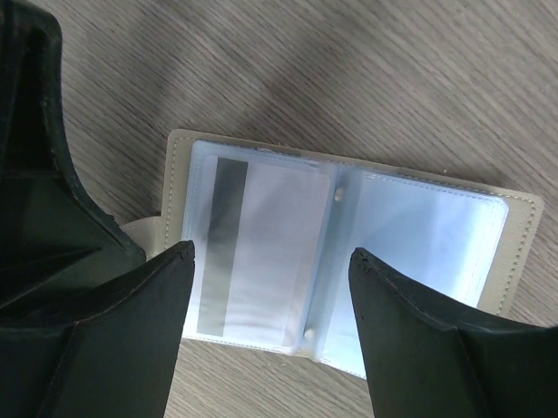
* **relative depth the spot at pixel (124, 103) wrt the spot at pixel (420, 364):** 79 mm
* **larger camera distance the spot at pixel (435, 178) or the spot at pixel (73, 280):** the spot at pixel (435, 178)
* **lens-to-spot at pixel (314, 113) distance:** 155 mm
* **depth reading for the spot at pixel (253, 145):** 158 mm
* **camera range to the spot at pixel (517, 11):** 143 mm
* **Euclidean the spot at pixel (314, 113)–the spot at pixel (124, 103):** 83 mm
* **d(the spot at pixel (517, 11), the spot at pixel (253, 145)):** 120 mm
